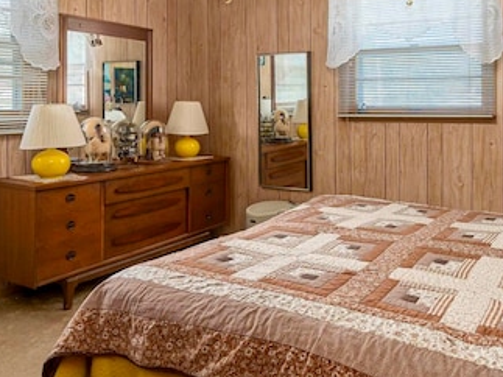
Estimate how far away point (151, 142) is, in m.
4.379
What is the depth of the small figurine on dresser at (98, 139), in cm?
392.5
